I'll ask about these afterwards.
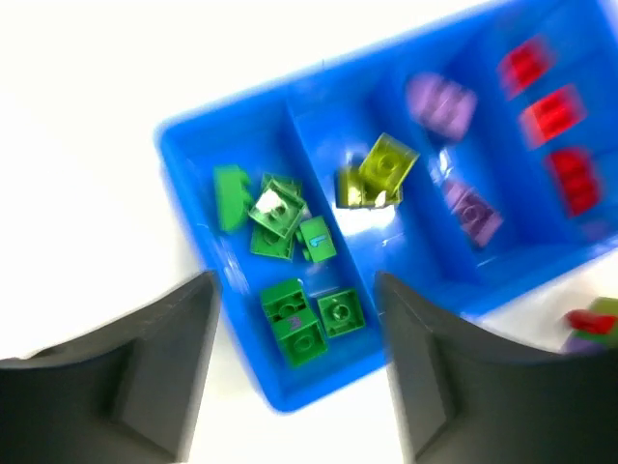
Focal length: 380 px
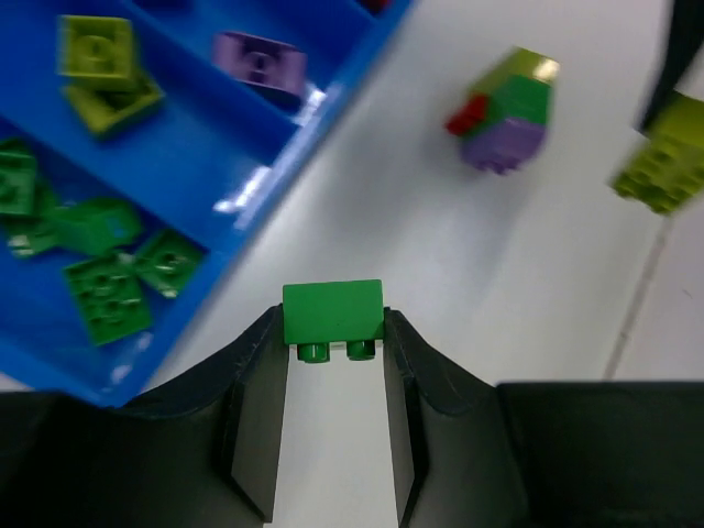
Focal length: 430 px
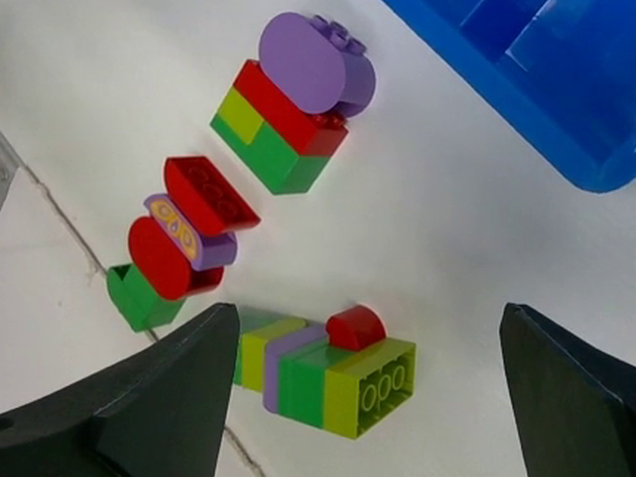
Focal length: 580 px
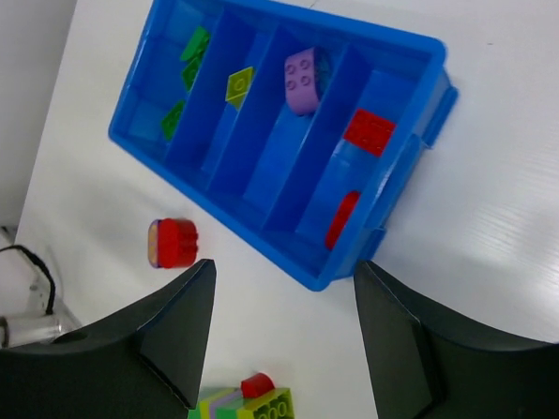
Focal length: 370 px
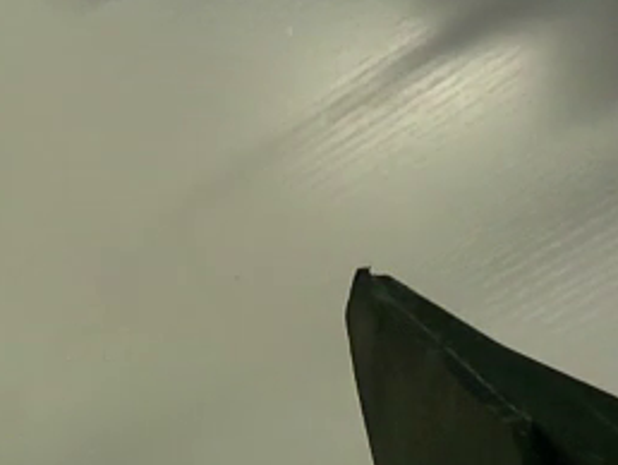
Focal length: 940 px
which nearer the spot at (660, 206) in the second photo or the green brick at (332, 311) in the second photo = green brick at (332, 311) in the second photo
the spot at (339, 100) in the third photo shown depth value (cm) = 30.0
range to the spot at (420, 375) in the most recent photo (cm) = 11.5
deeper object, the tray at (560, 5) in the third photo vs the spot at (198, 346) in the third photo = tray at (560, 5) in the third photo
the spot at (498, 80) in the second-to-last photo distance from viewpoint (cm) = 29.3
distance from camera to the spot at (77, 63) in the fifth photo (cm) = 39.8
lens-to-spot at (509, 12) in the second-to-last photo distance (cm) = 29.3
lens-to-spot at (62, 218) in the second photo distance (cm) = 23.8
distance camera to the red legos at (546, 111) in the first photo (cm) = 31.4
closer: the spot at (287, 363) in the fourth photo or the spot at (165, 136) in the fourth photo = spot at (287, 363) in the fourth photo
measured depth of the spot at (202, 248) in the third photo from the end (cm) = 36.5
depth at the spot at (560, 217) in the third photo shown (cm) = 26.9
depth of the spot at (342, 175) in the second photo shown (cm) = 30.8
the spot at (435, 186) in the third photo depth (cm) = 30.5
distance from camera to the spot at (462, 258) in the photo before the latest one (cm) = 29.8
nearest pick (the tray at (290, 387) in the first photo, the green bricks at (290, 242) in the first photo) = tray
